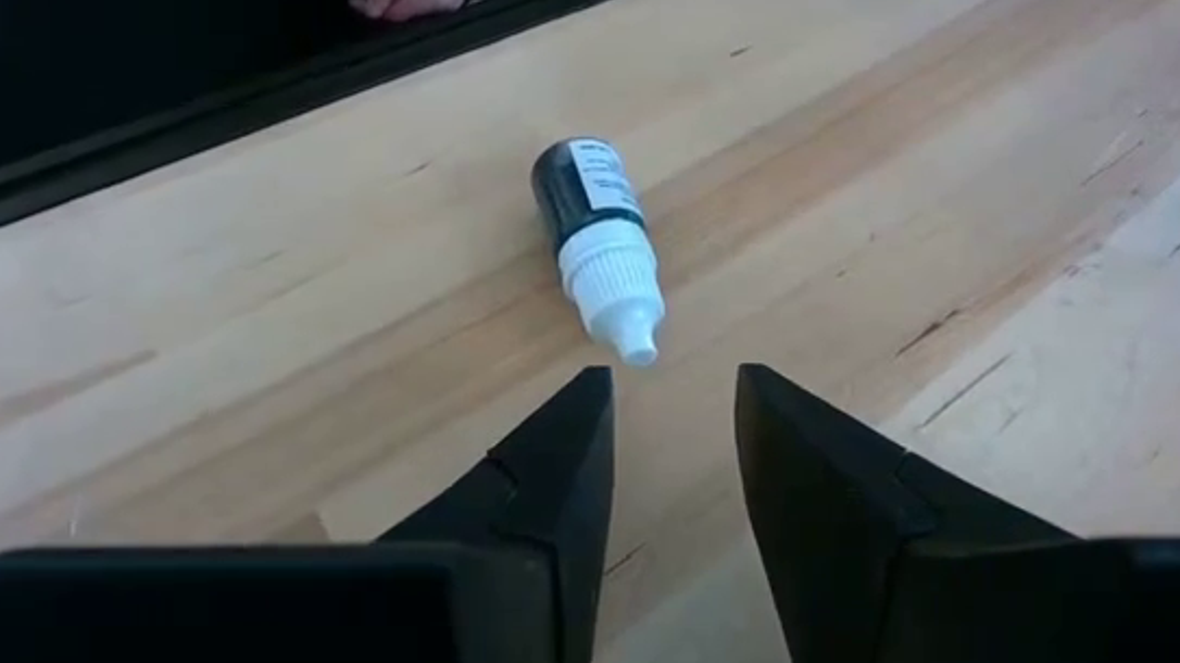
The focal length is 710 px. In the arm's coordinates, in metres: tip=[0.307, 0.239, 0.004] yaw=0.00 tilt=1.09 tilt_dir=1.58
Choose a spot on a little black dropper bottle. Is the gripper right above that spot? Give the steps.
Little black dropper bottle: at (592, 240)
Spot straight below the gripper: (685, 451)
Offset right in the picture ≈ -0.016 m
Offset up in the picture ≈ 0.032 m
Picture right, in the arm's axes = (cos(yaw), sin(yaw)) = (cos(0.00), sin(0.00)) = (1.000, 0.000)
Picture up, in the arm's axes = (-sin(yaw), cos(yaw)) = (0.000, 1.000)
Move = offset right × picture right + offset up × picture up = -0.016 × (1.000, 0.000) + 0.032 × (0.000, 1.000) = (-0.016, 0.032) m
Goal = tip + move = (0.307, 0.239) + (-0.016, 0.032) = (0.291, 0.271) m
Distance to move = √((-0.016)² + 0.032²) = 0.036 m
Lined up (within 0.02 m)? 0.036 ≥ 0.02, so no
